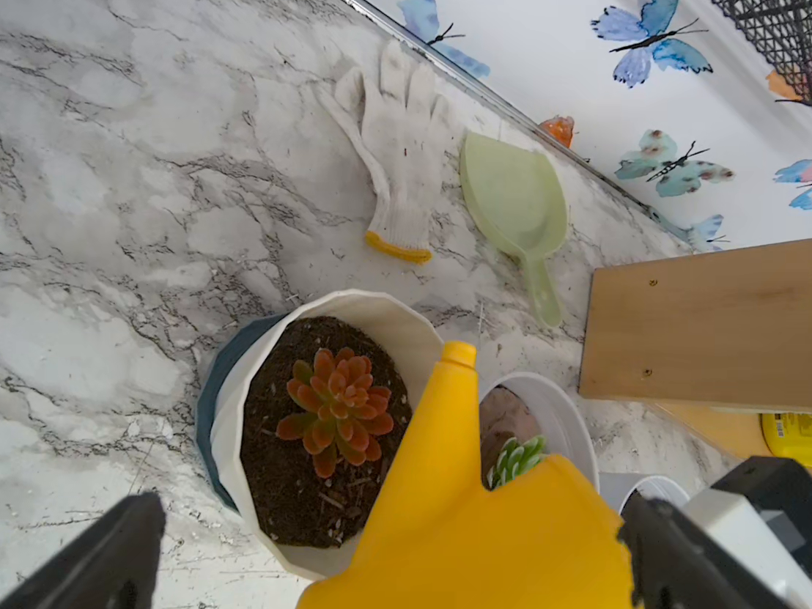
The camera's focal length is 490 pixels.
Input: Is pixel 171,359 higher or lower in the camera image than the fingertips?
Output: Higher.
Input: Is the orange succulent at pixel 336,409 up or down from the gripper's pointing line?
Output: Down.
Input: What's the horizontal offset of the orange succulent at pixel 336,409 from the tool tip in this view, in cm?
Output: Left 3.0 cm.
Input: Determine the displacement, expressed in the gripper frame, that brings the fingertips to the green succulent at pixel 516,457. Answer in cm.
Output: Right 8.2 cm; down 17.8 cm; forward 16.9 cm.
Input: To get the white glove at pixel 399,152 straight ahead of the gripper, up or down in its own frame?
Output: Down.
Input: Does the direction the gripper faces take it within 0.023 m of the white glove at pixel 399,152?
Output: No.
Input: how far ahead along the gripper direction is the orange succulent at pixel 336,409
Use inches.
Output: 5.4 in.
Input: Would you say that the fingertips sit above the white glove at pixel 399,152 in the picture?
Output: No.
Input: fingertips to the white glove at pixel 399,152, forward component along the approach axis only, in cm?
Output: 39.3 cm.
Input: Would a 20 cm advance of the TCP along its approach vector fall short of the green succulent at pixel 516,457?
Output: No.
